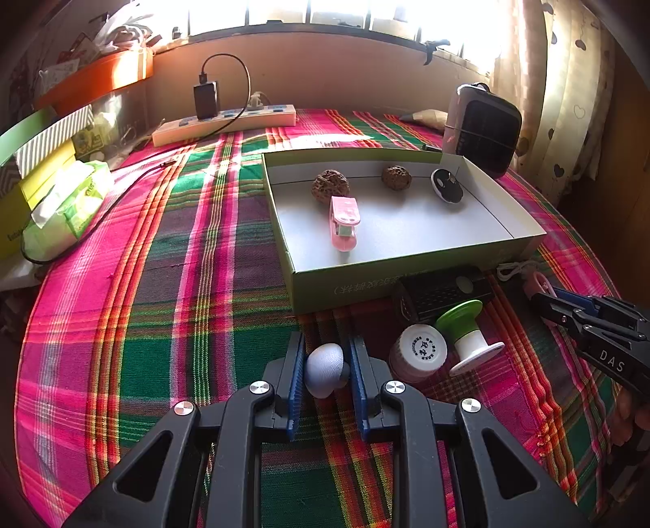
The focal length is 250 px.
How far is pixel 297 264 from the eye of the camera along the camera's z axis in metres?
0.161

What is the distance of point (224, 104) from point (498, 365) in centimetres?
65.4

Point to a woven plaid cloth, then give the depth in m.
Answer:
(162,284), 0.145 m

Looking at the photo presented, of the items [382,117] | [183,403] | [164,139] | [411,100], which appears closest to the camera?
[183,403]

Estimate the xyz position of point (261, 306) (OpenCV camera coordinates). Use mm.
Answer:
(-37, 18, 142)

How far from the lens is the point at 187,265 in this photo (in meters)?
0.157

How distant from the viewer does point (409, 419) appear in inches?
2.47

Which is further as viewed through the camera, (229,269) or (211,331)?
(229,269)

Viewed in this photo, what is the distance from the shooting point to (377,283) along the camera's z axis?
132 millimetres

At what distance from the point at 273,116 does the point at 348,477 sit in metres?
0.443

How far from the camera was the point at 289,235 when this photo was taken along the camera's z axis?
178 mm

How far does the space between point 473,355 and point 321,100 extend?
60.3 centimetres

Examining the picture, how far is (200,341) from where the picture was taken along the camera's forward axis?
0.407 feet

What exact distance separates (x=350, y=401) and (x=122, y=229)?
0.790 ft

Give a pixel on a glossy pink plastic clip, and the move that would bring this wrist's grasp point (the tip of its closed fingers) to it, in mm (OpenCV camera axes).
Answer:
[344, 221], offset (13, -69, 24)

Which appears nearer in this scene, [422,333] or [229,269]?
[422,333]

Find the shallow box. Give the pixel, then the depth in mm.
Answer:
(359,279), 125 mm

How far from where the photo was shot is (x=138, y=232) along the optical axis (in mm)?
176

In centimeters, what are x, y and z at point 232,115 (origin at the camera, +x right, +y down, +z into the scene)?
(-15.2, -26.4, 32.9)

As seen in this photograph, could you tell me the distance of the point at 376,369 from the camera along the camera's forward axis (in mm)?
91
